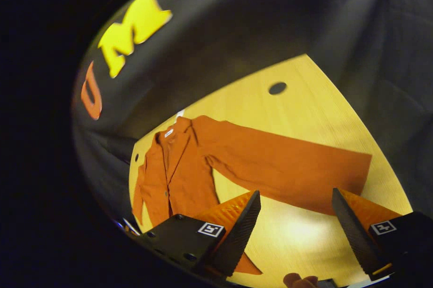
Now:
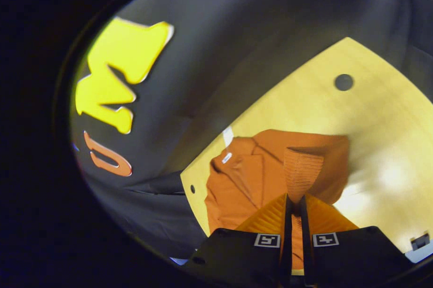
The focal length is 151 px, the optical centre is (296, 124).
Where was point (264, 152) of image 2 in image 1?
[192, 133]
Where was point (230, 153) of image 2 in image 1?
[172, 129]
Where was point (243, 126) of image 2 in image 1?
[191, 112]
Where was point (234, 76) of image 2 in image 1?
[195, 63]
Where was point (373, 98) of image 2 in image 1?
[294, 104]
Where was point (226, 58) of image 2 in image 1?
[193, 47]
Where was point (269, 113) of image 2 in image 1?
[212, 105]
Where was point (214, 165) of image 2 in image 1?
[157, 137]
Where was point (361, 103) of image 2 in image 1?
[280, 106]
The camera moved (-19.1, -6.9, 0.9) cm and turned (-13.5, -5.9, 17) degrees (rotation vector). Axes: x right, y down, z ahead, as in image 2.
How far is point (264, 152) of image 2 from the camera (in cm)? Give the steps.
Same point in image 1: (192, 133)
Lens distortion: too large to triangulate
Depth by eye ≈ 42.4 cm
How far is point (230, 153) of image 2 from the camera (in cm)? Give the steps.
Same point in image 1: (172, 129)
Lens distortion: too large to triangulate
Depth by eye ≈ 49.9 cm
